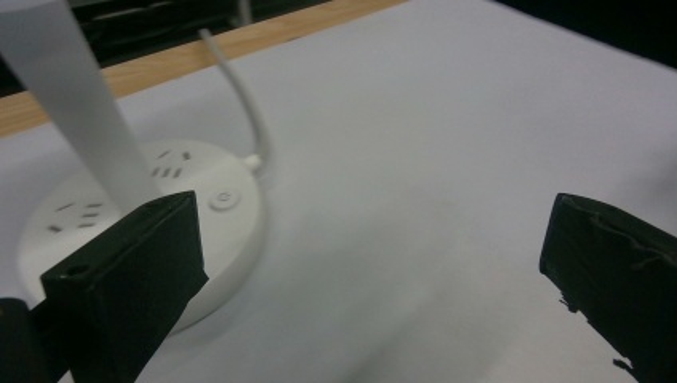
From this vantage point, how far off is the stem at column 72, row 96? Use cm.
Answer: 12.0
what depth is the spot at column 339, row 18 at
Use cm.
Answer: 41.5
Tell me if the spot at column 292, row 179 is beyond 20 cm from the camera. Return a boolean.
Answer: true
Could you check which is nearer to the camera, the spot at column 342, row 238 or the spot at column 253, row 47?
Answer: spot at column 342, row 238
What is the range offset of the spot at column 8, row 152 behind the spot at column 213, row 256? Use cm.
Answer: 8.1
what depth is the spot at column 264, row 123 at
Use cm.
Answer: 27.7
